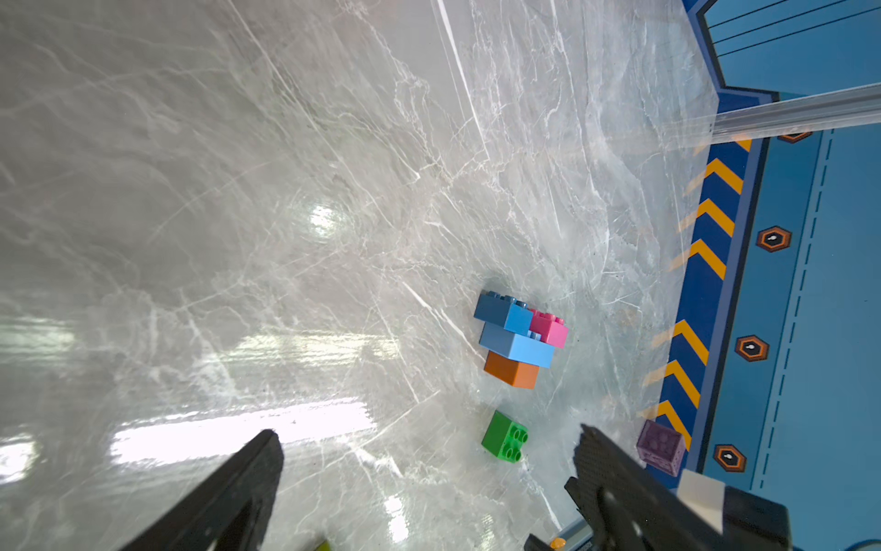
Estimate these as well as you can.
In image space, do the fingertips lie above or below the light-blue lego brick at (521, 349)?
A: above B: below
B
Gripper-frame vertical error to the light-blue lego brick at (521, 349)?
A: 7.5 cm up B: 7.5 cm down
B
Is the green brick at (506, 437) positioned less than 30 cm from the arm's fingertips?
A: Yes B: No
A
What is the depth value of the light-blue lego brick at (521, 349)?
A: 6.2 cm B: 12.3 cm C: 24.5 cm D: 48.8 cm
C
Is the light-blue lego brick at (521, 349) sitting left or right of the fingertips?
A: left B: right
B
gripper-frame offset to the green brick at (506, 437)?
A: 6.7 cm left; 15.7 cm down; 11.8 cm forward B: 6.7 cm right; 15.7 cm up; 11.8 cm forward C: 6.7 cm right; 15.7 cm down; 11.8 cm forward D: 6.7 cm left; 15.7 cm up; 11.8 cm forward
C
